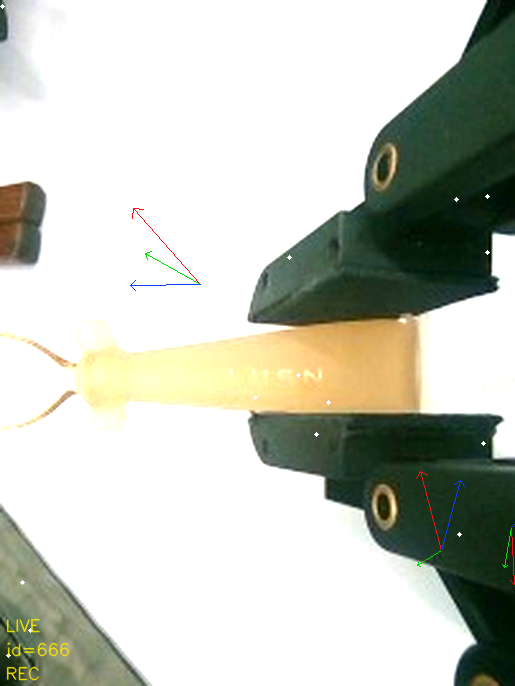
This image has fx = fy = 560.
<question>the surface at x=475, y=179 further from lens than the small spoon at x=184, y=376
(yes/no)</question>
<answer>No</answer>
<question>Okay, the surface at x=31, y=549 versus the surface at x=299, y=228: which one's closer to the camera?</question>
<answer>Between the surface at x=31, y=549 and the surface at x=299, y=228, the one that comes first in depth is the surface at x=299, y=228.</answer>
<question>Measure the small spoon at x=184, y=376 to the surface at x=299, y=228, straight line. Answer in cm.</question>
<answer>The straight-line distance between the small spoon at x=184, y=376 and the surface at x=299, y=228 is 8.9 cm.</answer>
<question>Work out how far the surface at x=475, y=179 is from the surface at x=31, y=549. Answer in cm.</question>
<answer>The vector from the surface at x=475, y=179 to the surface at x=31, y=549 has a length of 20.6 cm.</answer>
